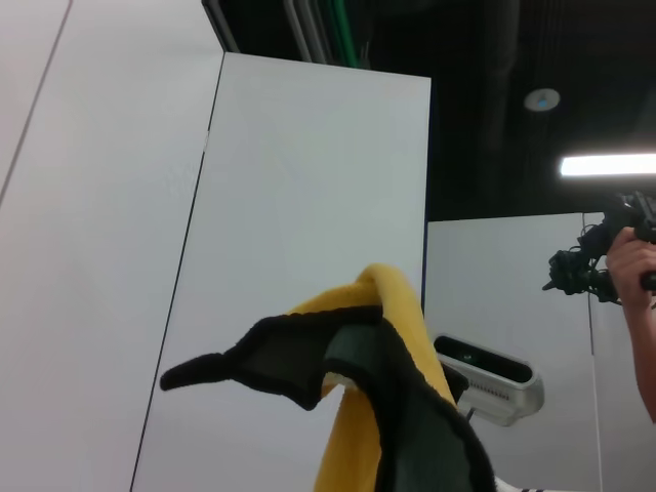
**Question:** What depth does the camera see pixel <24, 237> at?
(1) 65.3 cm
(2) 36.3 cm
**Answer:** 1

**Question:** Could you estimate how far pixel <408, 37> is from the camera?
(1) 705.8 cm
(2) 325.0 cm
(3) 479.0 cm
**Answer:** 2

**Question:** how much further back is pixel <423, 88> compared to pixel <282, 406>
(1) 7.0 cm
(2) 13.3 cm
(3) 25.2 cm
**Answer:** 3

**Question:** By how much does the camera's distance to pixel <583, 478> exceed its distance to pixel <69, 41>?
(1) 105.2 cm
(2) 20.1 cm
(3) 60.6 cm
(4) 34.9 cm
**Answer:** 3

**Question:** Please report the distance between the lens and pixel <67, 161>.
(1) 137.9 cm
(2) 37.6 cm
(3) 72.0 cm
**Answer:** 3

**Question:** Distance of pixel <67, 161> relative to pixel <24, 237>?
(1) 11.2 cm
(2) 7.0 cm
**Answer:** 1

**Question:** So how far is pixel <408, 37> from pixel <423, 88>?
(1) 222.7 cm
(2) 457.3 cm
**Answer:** 1

